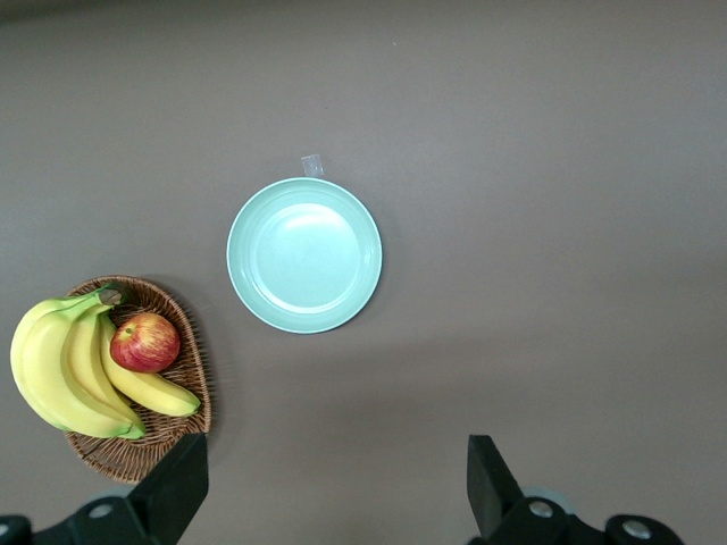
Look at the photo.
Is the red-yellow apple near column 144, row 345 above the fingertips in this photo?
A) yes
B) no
A)
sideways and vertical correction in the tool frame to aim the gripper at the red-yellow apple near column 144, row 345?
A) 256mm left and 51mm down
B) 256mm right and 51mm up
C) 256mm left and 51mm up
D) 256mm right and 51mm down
A)
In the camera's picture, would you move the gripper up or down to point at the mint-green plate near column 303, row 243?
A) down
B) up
B)
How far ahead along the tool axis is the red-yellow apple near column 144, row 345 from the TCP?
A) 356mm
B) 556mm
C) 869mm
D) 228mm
A)
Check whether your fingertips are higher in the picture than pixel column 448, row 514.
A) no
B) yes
B)
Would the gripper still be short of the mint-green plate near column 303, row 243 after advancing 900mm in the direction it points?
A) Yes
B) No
B)
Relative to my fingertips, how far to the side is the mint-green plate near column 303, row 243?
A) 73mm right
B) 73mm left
B)
